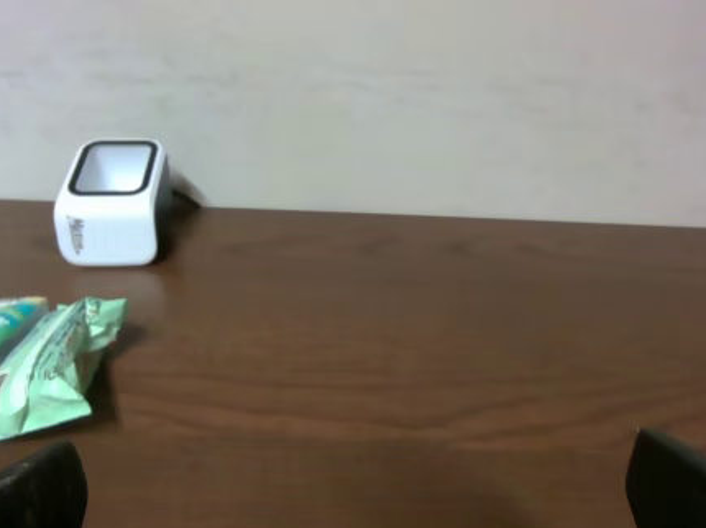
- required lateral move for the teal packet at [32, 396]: Left.
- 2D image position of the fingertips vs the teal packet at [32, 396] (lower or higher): Lower.
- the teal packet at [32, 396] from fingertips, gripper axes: 7.0 inches left, 4.2 inches down, 6.8 inches forward.
